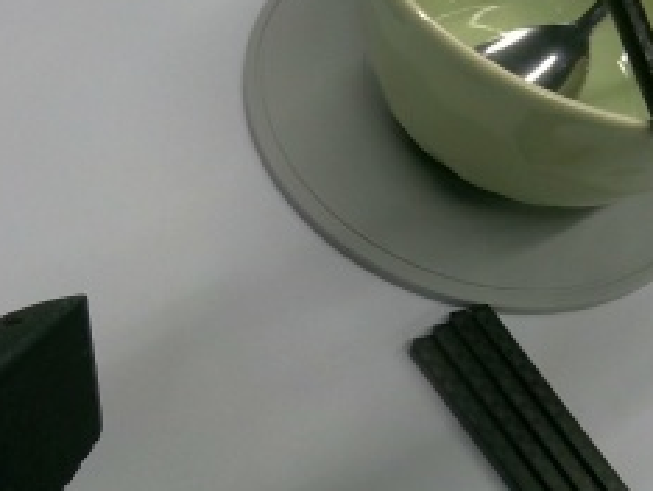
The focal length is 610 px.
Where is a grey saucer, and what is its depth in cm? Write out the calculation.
Location: (470, 246)
Edge pixels: (254, 34), (611, 297)
Size in the image = √((611 − 254)² + (297 − 34)²) = 443 px
Actual size ≈ 13.8 cm
Distance from the camera = focal length × actual size ÷ size in the image = 610 × 13.8 ÷ 443 = 19.0 cm
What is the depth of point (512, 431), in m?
0.15
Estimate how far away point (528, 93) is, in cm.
11.4
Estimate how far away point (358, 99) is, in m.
0.19
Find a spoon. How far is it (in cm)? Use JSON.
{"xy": [539, 51], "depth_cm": 16.7}
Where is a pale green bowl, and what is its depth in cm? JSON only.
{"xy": [539, 146], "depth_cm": 13.0}
